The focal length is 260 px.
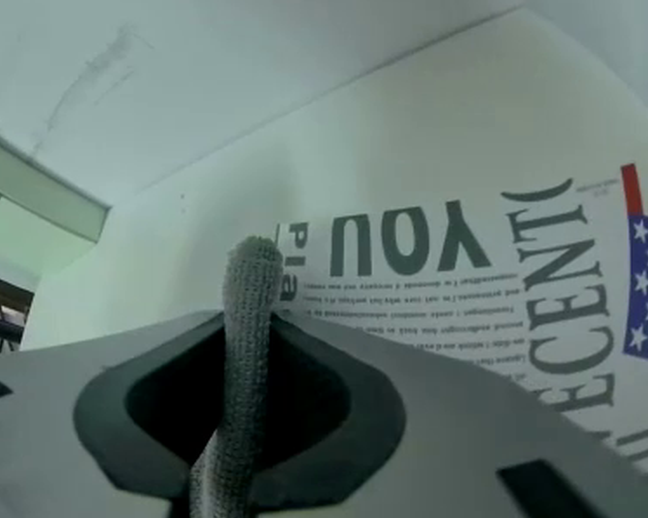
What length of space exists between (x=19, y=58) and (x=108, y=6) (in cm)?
11.1

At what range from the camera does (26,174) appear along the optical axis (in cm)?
18.3

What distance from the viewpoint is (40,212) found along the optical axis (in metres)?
0.204

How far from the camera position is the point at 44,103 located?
12.7 centimetres

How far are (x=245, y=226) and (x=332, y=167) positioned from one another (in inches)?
3.13

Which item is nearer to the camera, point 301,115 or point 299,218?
point 299,218

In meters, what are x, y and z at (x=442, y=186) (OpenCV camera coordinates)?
(0.068, -0.038, 0.147)

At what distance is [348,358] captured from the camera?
0.271 feet

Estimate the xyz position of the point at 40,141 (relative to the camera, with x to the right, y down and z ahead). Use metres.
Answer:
(-0.312, -0.114, 0.164)

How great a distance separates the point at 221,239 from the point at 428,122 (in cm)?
17.4

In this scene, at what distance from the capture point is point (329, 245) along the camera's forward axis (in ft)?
0.399

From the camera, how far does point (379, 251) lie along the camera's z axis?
112mm

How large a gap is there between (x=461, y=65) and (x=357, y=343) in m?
0.196

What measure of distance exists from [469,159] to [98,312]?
37.9cm

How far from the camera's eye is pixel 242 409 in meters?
0.092

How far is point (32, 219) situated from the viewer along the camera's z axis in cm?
20.2

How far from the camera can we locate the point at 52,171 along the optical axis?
209 millimetres

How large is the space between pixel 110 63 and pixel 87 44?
0.081 ft

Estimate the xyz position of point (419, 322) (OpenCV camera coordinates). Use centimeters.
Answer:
(3.4, 2.3, 9.9)

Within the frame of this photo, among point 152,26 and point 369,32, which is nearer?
point 152,26

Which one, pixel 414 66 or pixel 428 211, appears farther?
pixel 414 66

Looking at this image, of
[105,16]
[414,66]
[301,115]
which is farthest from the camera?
[301,115]

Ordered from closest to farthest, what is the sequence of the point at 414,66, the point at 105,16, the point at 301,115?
the point at 105,16, the point at 414,66, the point at 301,115
